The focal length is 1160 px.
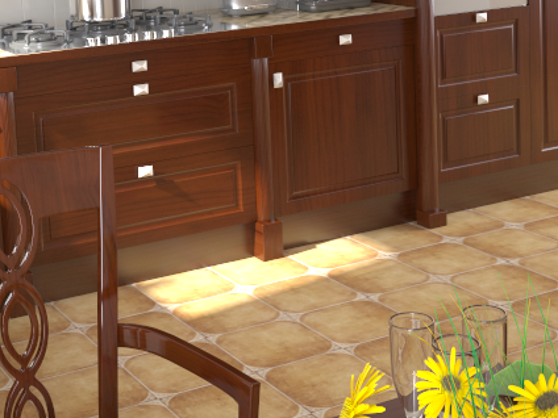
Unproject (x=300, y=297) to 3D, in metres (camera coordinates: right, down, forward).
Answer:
(0.07, 0.27, 3.73)

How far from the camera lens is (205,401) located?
10.0 ft

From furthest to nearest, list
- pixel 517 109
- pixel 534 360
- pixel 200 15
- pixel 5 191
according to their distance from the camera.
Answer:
pixel 517 109
pixel 200 15
pixel 534 360
pixel 5 191

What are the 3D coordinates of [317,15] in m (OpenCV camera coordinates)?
(0.14, -0.68, 4.09)

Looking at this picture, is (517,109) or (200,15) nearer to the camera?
(200,15)

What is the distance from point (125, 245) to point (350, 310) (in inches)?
30.2

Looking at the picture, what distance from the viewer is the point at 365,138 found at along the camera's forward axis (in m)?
4.23

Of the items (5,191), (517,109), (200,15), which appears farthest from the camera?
(517,109)

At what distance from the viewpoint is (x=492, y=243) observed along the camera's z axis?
417cm

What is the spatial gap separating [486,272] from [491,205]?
2.51ft

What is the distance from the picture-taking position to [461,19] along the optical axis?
171 inches

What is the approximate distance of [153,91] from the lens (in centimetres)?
375

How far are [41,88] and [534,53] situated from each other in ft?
6.62

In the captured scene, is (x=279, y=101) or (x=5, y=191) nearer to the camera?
(x=5, y=191)

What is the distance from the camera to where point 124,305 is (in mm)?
3714

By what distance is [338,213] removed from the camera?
4.27 m

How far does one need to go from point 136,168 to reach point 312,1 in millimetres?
929

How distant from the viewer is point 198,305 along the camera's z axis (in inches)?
145

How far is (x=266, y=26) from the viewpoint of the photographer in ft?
12.7

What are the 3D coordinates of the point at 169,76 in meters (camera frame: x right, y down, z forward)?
(-0.36, -0.43, 3.77)

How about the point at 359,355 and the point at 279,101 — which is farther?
the point at 279,101

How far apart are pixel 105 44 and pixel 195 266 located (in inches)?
33.6

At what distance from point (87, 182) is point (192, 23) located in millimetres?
2293
